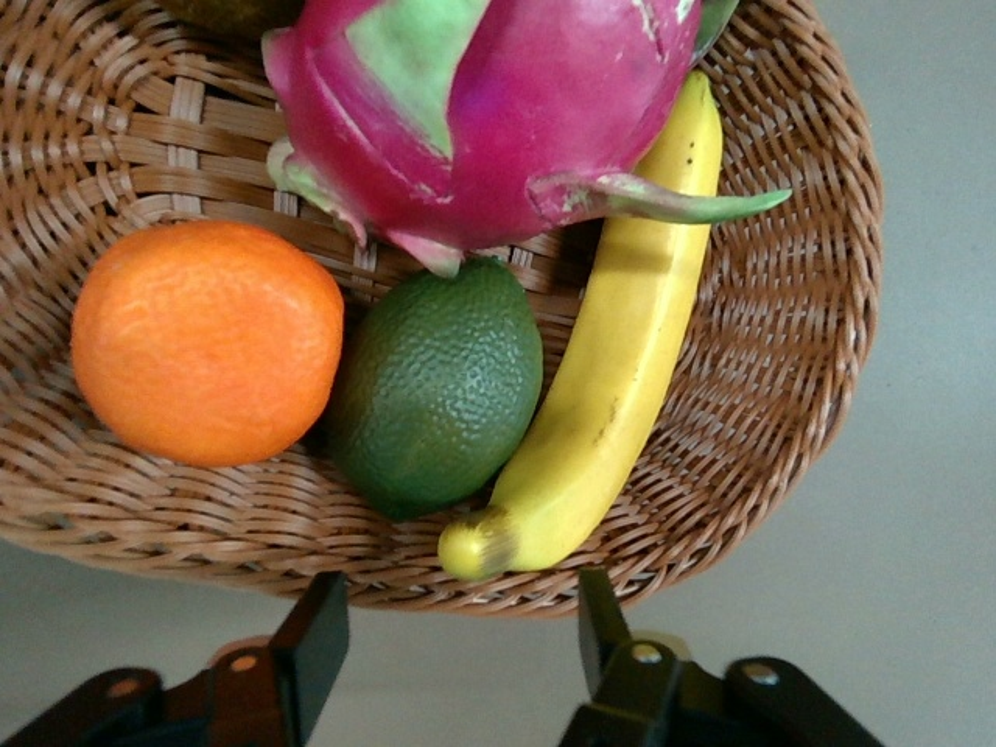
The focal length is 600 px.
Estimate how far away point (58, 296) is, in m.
0.186
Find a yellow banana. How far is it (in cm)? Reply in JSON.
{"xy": [624, 375], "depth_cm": 20.9}
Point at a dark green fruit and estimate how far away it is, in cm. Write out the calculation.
Location: (438, 388)
Edges: (346, 479), (526, 298)
Size in pixels = √((526 - 346)² + (479 - 298)²) = 255 px
True size ≈ 7.8 cm
Distance from the camera = focal length × true size / size in pixels = 600 × 7.8 / 255 = 18.4 cm
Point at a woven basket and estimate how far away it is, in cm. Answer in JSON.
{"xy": [140, 142], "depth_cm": 19.3}
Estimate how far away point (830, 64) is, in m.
0.208
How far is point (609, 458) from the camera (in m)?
0.202
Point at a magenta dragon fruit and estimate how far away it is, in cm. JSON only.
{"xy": [484, 108], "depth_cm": 13.4}
